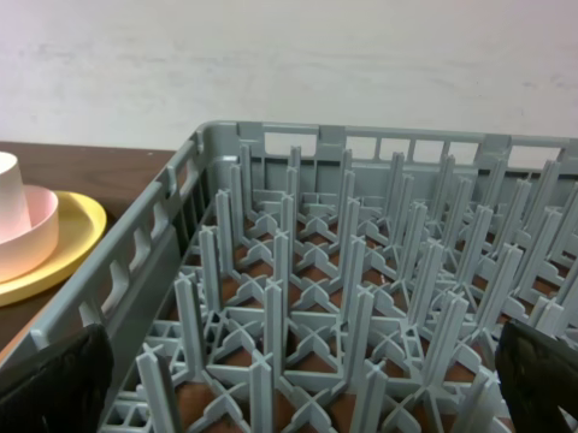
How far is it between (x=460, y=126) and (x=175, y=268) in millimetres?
443

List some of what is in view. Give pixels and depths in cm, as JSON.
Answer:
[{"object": "pale pink bowl", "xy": [6, 250], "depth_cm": 32.6}, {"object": "yellow plate", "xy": [66, 245], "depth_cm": 39.4}, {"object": "grey dishwasher rack", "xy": [397, 277], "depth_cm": 34.9}]

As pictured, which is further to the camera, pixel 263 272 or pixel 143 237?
pixel 263 272

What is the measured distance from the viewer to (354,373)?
250 mm

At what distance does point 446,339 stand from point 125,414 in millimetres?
198

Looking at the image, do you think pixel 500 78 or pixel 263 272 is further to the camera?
pixel 500 78

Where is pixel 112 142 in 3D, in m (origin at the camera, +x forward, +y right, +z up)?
(0.626, -0.281, 0.118)

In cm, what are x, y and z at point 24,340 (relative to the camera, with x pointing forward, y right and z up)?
(17.8, -12.0, -5.6)

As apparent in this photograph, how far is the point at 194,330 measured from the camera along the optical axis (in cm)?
24.4

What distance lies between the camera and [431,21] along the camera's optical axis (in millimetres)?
495

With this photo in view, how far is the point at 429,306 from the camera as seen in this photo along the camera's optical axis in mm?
291

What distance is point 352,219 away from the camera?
321 mm

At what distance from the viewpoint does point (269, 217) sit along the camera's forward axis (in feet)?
1.36

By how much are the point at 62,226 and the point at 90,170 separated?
0.543 feet

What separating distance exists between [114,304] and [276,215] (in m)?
0.22

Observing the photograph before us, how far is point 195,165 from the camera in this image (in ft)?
1.35

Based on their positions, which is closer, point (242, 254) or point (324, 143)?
point (242, 254)

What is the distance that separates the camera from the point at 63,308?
7.71 inches
